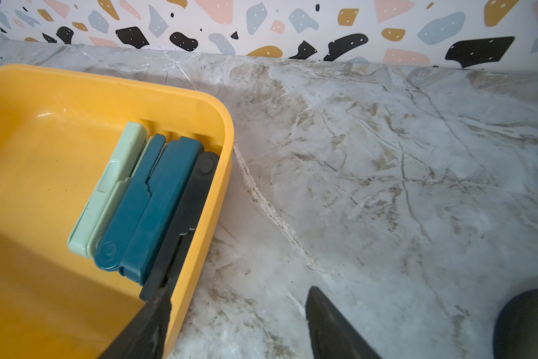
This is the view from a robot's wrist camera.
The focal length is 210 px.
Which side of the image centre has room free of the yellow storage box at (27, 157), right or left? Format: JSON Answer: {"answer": "right"}
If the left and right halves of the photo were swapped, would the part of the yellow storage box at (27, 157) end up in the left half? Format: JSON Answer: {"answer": "no"}
